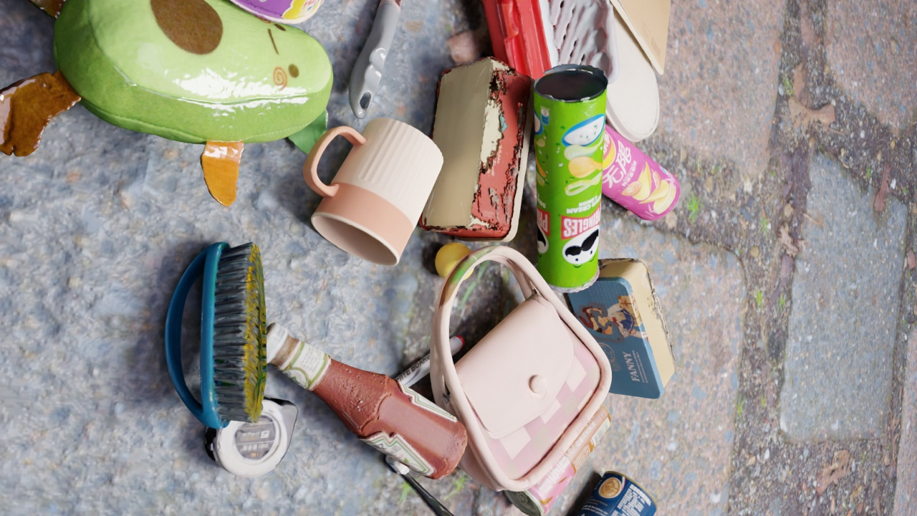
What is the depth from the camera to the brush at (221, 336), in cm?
50.2
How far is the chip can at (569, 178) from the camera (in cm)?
67.6
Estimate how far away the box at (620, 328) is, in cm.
79.8
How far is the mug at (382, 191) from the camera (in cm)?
57.5
